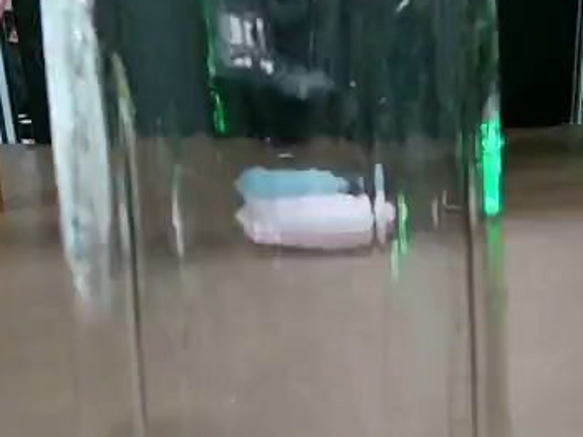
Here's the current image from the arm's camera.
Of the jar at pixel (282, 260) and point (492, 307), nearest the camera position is the jar at pixel (282, 260).
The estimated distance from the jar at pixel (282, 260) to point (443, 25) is 2 inches.
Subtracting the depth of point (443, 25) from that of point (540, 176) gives 25 inches.
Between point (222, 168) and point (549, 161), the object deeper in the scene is point (549, 161).
